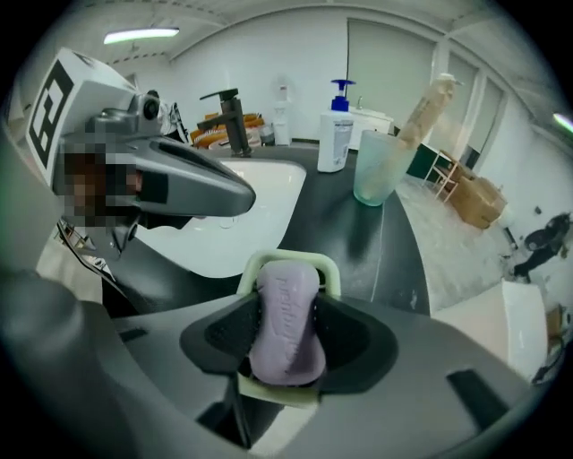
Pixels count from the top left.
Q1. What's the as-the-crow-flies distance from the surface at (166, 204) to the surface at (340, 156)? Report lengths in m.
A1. 0.265 m.

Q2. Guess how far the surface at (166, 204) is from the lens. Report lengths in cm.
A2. 6.8 cm.

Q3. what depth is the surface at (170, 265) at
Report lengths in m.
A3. 0.139 m.

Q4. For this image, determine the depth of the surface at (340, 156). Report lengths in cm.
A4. 22.6 cm.

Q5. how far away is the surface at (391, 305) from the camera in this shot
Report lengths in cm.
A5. 10.3 cm.

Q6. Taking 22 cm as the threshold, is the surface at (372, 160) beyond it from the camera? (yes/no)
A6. No.

